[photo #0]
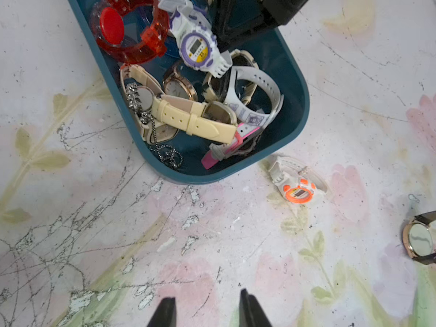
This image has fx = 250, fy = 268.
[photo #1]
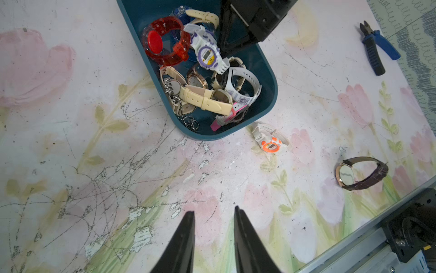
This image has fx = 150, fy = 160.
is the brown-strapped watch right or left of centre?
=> right
